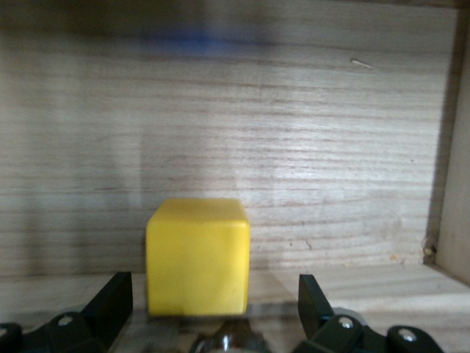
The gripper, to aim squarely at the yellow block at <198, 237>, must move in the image up.
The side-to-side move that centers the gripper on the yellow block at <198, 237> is 0.7 cm to the left.
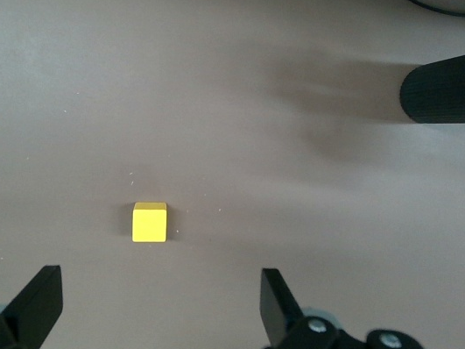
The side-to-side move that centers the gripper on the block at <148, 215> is 4.3 cm to the left.
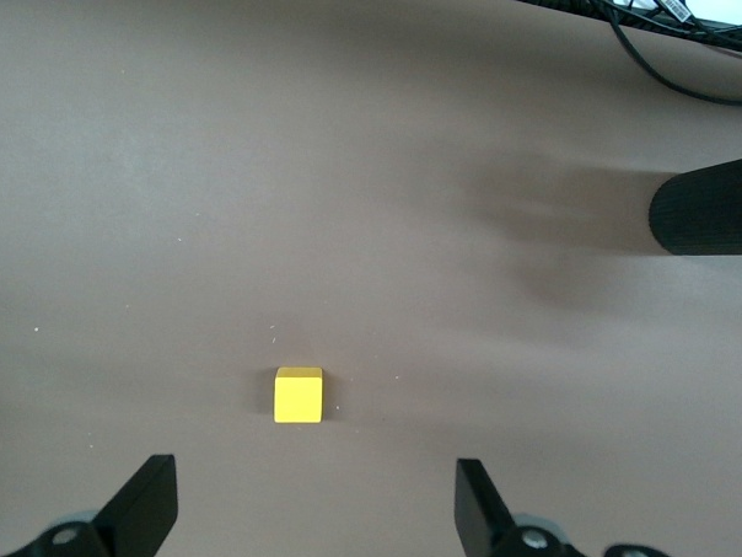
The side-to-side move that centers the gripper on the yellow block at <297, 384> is 4.3 cm to the left.
